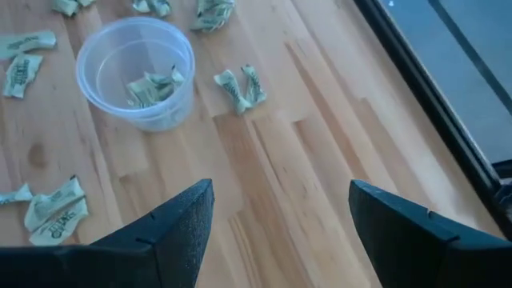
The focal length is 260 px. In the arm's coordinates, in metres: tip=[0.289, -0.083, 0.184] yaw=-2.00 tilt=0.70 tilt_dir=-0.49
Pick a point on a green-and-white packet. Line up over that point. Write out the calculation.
Green-and-white packet: at (22, 70)
Spot straight below the gripper: (260, 218)
Gap right in the picture ≈ -0.293 m
Gap up in the picture ≈ 0.167 m
Picture right, in the arm's axes = (cos(yaw), sin(yaw)) = (cos(-2.00), sin(-2.00)) = (-0.416, -0.909)
Picture up, in the arm's axes = (-sin(yaw), cos(yaw)) = (0.909, -0.416)
Move = gap right × picture right + gap up × picture up = -0.293 × (-0.416, -0.909) + 0.167 × (0.909, -0.416) = (0.274, 0.197) m
Target = tip + move = (0.289, -0.083) + (0.274, 0.197) = (0.563, 0.114) m
Distance to move = √(0.274² + 0.197²) = 0.337 m
Lined up already (within 0.02 m)? 0.337 ≥ 0.02, so no
